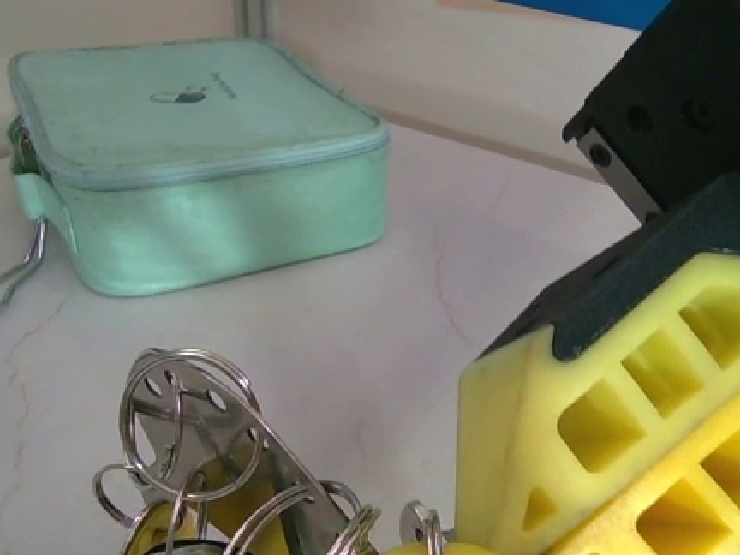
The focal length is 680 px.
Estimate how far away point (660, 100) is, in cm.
12.1
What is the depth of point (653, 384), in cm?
10.0
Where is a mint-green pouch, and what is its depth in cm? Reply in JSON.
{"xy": [192, 161], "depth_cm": 40.1}
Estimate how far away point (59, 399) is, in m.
0.358
